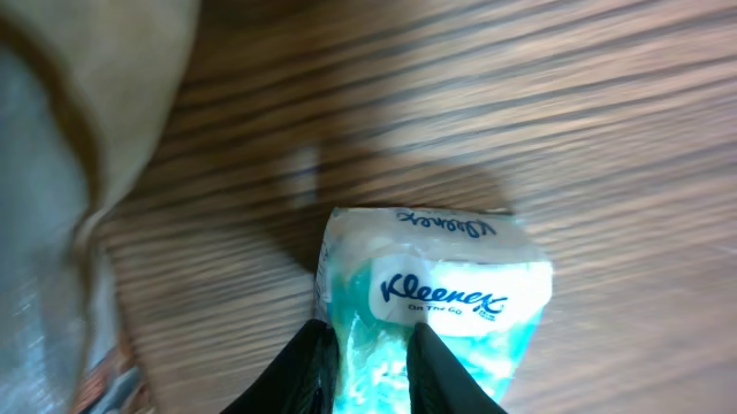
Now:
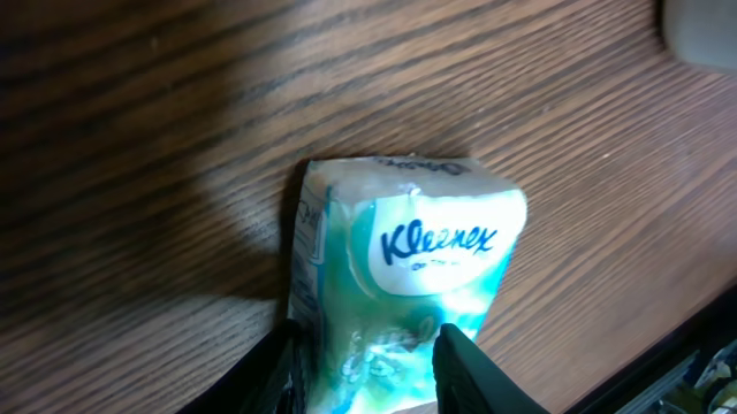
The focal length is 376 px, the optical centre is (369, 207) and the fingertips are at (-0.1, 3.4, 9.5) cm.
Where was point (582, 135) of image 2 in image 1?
[708, 223]
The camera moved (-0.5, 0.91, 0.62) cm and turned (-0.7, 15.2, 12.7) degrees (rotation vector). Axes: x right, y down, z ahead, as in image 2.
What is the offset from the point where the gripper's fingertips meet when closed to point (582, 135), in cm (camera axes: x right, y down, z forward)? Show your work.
In image 1: (708, 223)
Lens distortion: small
Corrected for the turn = (708, 223) rotated by (0.7, -15.2, -12.7) degrees = (556, 164)
Disparity in y = 164 - 135 = 29 px
Pixels from centre = 164 - 207 = -43 px
Depth = (focal length * move down - pixels from centre * move ahead) / disparity = (376 * 0.91 - (-43) * 0.62) / 29 = (342.16 - (-26.66)) / 29 = 368.82 / 29 = 12.7 cm
Right of the camera = (x - centre x) * depth / focal length = (582 - 369) * 12.7 / 376 = 7.2 cm
Down from the camera = (y - centre y) * depth / focal length = (135 - 207) * 12.7 / 376 = -2.4 cm
From the fingertips = (right, down, depth) - fingertips = (7.2, -2.4, 12.7) - (-0.1, 3.4, 9.5) = (7.3, -5.8, 3.2) cm
Between the fingers? no
